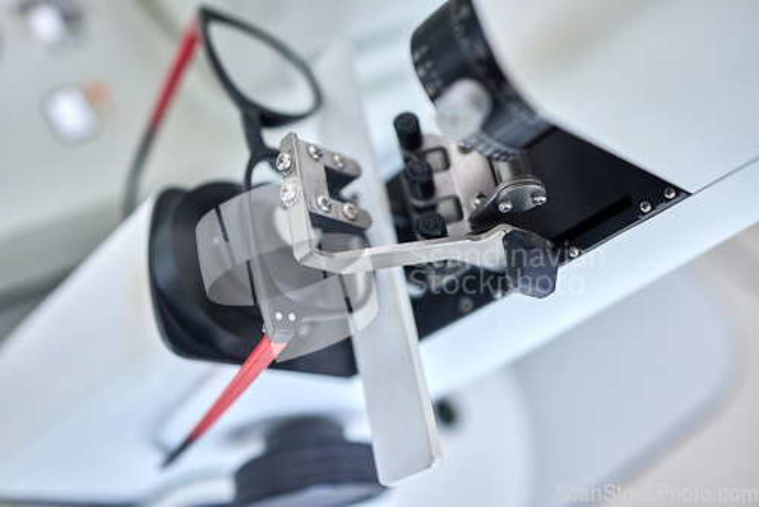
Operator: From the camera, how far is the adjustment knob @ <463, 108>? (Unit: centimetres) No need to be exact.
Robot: 36 centimetres
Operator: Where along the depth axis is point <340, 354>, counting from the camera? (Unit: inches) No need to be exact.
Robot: 19 inches
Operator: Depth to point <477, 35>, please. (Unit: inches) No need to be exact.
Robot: 14 inches
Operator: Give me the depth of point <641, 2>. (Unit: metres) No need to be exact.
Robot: 0.35 metres
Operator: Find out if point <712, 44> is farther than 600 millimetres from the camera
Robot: No
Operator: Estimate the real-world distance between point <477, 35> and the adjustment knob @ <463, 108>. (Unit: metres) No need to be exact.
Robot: 0.03 metres
